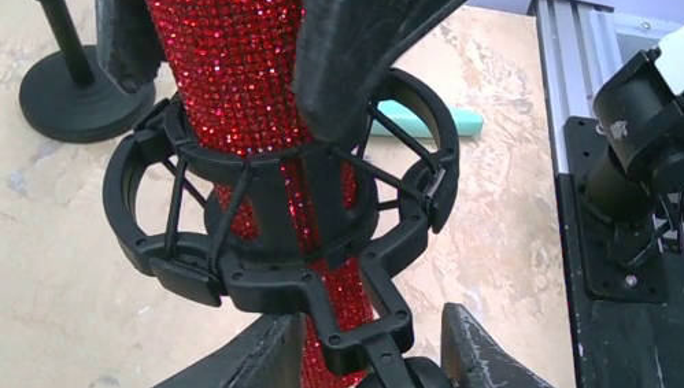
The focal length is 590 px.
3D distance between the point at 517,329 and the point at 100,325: 30.8 centimetres
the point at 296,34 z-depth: 12.4 centimetres
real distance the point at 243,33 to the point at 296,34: 1.1 centimetres
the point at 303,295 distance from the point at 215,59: 5.3 centimetres
